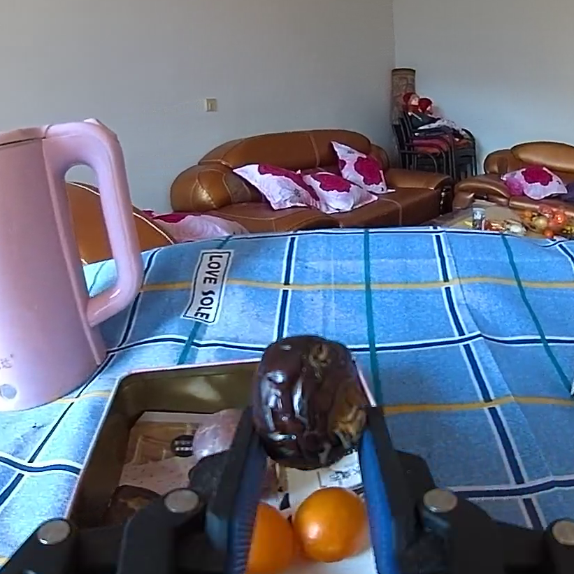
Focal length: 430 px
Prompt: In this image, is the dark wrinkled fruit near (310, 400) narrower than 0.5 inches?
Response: no

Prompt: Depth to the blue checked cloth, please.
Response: 14.9 inches

